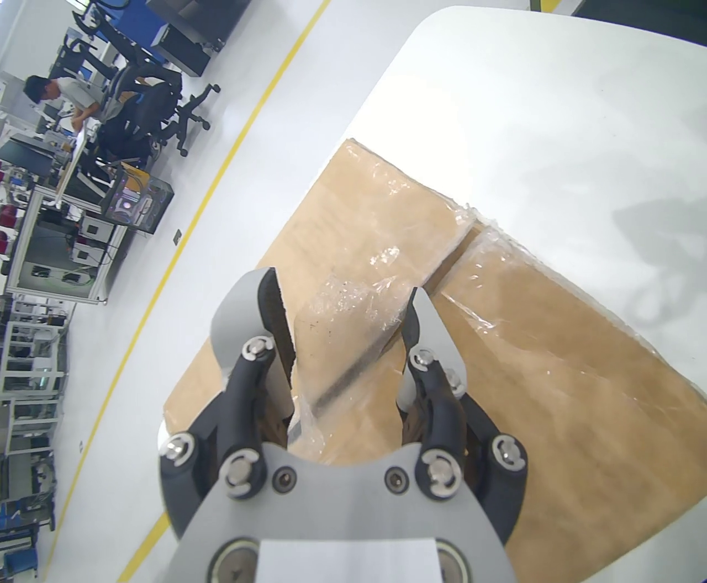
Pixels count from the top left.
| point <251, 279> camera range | 11.3 cm |
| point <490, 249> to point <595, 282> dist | 17.9 cm |
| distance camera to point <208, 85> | 214.4 cm |
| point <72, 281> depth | 264.0 cm |
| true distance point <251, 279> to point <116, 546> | 333.1 cm |
